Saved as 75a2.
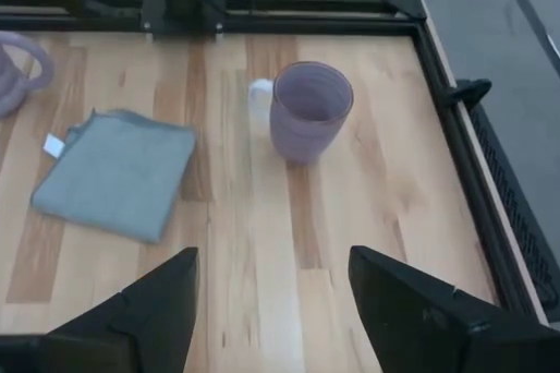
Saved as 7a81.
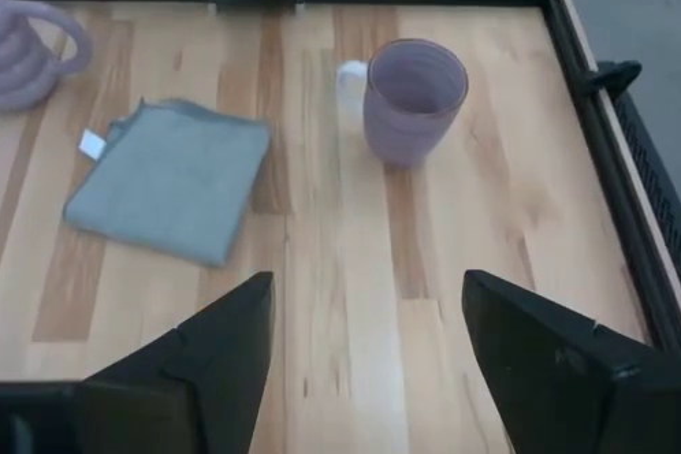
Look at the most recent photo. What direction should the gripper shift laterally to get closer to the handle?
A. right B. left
B

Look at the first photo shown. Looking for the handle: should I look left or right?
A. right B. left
B

